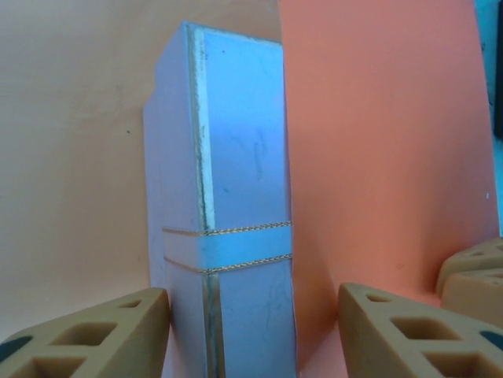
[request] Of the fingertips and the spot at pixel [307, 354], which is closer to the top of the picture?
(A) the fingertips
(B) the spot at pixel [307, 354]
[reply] A
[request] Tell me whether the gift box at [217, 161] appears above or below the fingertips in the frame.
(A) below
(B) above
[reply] B
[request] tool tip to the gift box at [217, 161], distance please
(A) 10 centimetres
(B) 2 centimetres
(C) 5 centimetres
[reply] C
